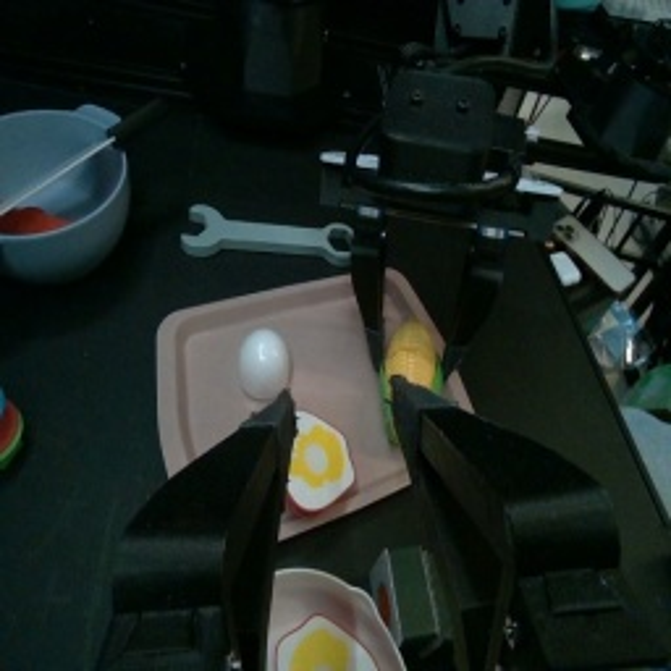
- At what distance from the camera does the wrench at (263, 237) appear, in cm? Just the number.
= 38.5
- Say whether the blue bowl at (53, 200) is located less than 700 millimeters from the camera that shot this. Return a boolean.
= true
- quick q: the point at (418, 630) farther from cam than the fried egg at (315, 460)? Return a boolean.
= false
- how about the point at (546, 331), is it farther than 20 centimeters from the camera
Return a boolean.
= true
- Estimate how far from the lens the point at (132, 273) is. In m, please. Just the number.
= 0.346
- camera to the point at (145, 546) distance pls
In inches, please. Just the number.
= 2.8
